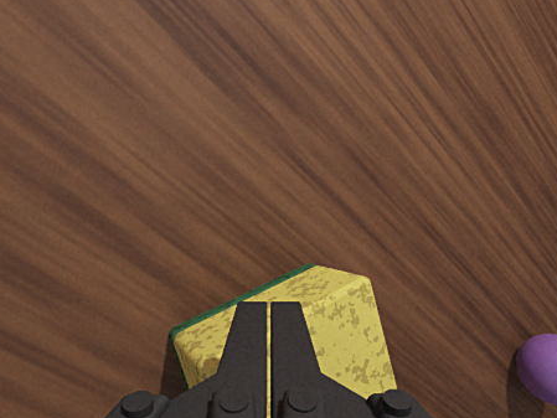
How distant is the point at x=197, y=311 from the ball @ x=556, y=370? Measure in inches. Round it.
~8 in
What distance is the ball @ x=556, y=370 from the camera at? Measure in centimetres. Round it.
~22 cm
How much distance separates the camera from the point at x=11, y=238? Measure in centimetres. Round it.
~12 cm
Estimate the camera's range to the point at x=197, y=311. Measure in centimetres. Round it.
~15 cm
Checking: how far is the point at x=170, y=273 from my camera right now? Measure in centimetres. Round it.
~14 cm
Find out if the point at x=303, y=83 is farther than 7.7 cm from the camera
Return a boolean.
True
